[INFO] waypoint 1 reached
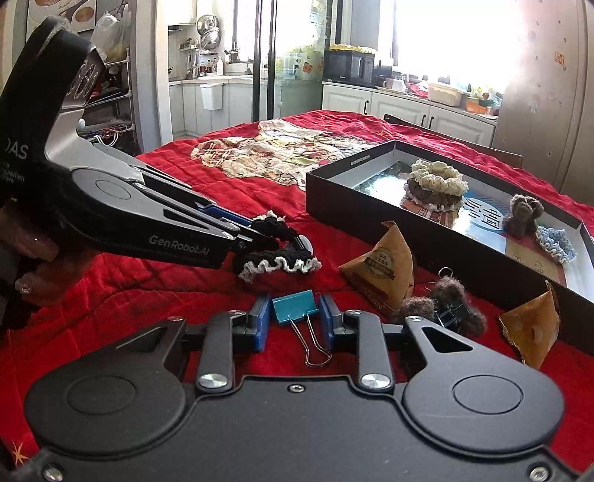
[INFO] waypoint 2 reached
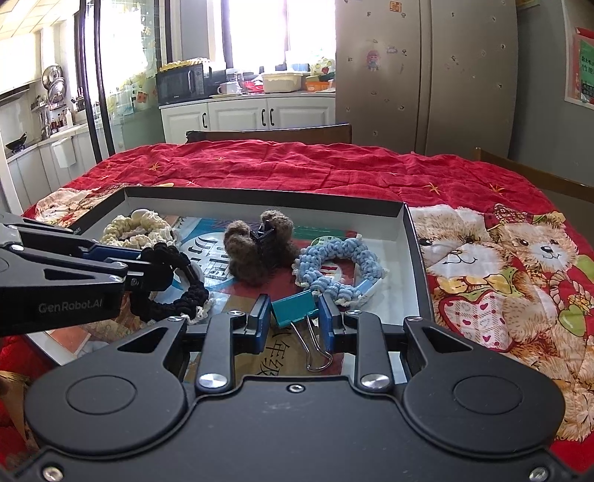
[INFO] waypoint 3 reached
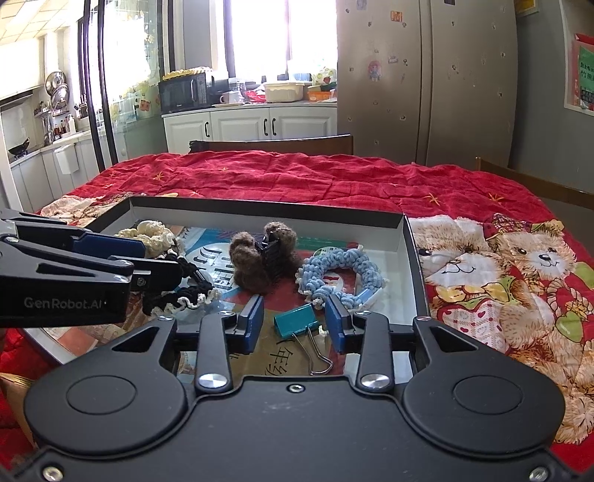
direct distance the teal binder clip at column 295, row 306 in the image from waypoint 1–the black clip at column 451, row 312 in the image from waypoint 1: 9cm
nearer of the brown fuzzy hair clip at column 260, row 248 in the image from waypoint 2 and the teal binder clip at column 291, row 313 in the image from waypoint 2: the teal binder clip
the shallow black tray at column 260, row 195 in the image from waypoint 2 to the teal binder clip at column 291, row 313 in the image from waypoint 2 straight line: 14cm
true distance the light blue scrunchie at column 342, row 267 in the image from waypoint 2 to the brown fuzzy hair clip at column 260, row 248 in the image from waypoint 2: 7cm
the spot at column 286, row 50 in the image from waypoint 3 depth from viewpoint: 181cm
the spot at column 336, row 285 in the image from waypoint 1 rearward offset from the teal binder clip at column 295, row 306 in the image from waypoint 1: 4cm
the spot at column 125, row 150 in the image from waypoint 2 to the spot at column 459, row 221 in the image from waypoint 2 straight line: 215cm
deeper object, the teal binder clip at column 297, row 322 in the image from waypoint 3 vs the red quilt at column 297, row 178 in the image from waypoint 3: the red quilt
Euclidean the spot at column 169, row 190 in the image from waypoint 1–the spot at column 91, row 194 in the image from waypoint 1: 9cm
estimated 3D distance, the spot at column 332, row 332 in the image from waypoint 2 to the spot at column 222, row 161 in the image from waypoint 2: 40cm
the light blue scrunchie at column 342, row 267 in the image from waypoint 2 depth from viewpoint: 21cm
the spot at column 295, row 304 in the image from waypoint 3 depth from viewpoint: 19cm
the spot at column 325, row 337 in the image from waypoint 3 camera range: 17cm
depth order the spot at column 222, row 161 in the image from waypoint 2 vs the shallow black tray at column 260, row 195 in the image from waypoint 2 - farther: the spot at column 222, row 161 in the image from waypoint 2
